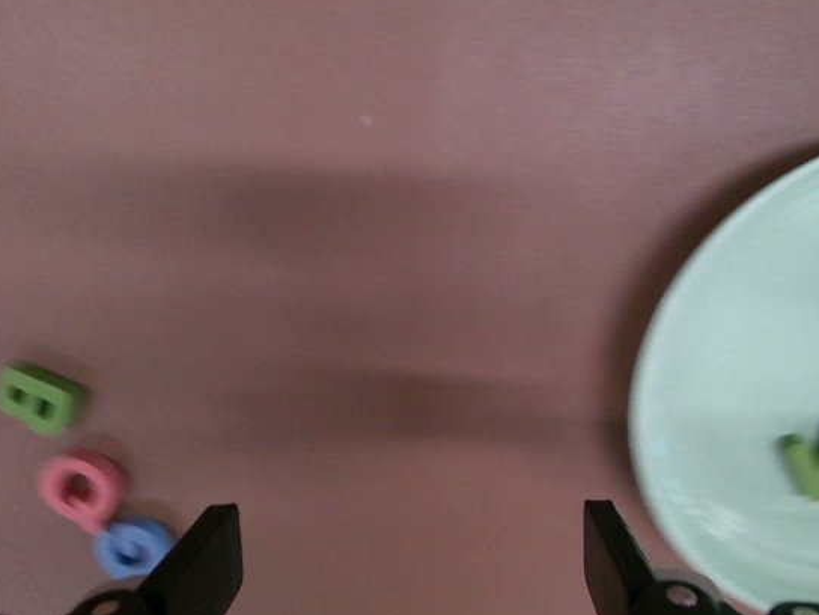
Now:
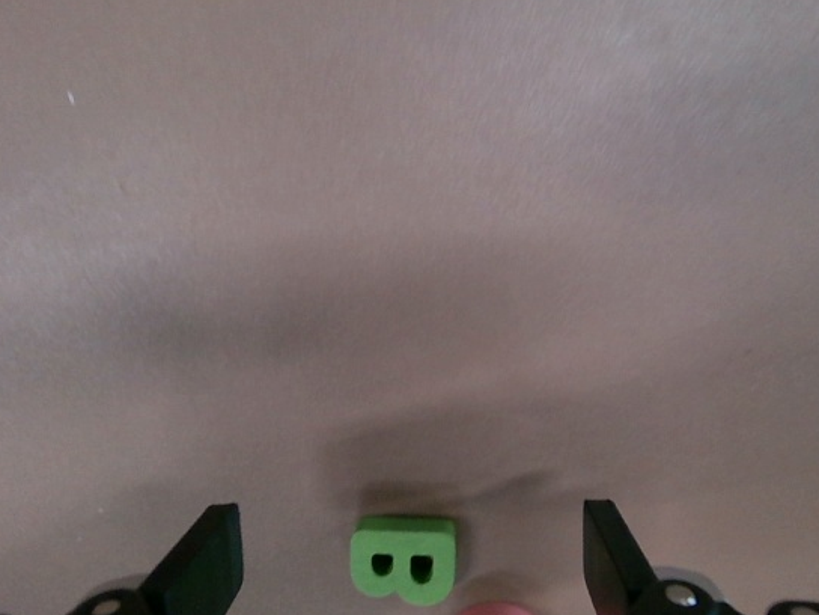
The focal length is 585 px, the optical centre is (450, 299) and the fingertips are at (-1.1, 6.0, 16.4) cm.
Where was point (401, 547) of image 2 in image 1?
[33, 389]
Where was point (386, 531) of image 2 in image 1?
[27, 375]
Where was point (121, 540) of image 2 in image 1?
out of view
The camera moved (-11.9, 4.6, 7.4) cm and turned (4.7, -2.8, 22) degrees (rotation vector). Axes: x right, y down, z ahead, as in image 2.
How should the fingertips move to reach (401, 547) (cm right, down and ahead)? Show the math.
In image 1: (33, 389)
Lens distortion: small
Without the rotation = (33, 389) rotated by (-4.7, 2.8, -22) degrees = (136, 579)
Disparity in x = 136 - 401 = -265 px
Pixels from centre = 136 - 450 = -314 px
Depth = (focal length × move right - pixels from centre × move ahead) / disparity = (585 × (-11.9) - (-314) × 7.4) / (-265) = (-6961.5 - (-2323.6)) / (-265) = -4637.9 / (-265) = 17.5 cm
Right of the camera = (x - centre x) × depth / focal length = (401 - 450) × 17.5 / 585 = -1.5 cm
Down from the camera = (y - centre y) × depth / focal length = (547 - 299) × 17.5 / 585 = 7.4 cm
From the fingertips = (right, down, depth) - fingertips = (-1.5, 7.4, 17.5) - (-1.1, 6.0, 16.4) = (-0.4, 1.4, 1.1) cm
Is that point where the fingertips would close? maybe
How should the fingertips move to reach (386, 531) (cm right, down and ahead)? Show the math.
In image 1: (27, 375)
Lens distortion: small
Without the rotation = (27, 375) rotated by (-4.7, 2.8, -22) degrees = (126, 568)
Disparity in x = 126 - 386 = -260 px
Pixels from centre = 126 - 450 = -324 px
Depth = (focal length × move right - pixels from centre × move ahead) / disparity = (585 × (-11.9) - (-324) × 7.4) / (-260) = (-6961.5 - (-2397.6)) / (-260) = -4563.9 / (-260) = 17.6 cm
Right of the camera = (x - centre x) × depth / focal length = (386 - 450) × 17.6 / 585 = -1.9 cm
Down from the camera = (y - centre y) × depth / focal length = (531 - 299) × 17.6 / 585 = 7.0 cm
From the fingertips = (right, down, depth) - fingertips = (-1.9, 7.0, 17.6) - (-1.1, 6.0, 16.4) = (-0.8, 1.0, 1.2) cm
Is that point where the fingertips would close? maybe
